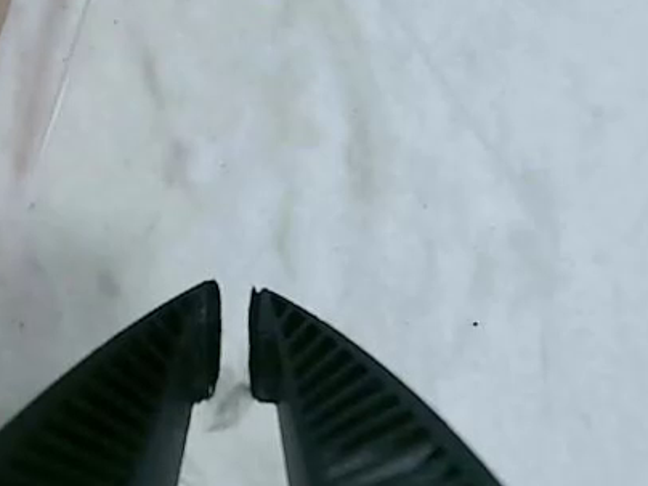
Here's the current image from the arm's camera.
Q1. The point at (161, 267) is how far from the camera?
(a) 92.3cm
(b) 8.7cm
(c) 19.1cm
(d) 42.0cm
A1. (c)

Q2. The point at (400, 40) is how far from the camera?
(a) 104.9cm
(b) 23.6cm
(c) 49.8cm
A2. (b)

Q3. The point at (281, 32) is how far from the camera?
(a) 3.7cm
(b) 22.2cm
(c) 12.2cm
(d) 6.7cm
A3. (b)

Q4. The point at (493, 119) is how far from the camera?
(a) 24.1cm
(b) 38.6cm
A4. (a)

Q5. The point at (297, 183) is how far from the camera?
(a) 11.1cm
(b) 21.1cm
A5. (b)

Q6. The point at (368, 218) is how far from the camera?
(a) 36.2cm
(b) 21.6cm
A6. (b)

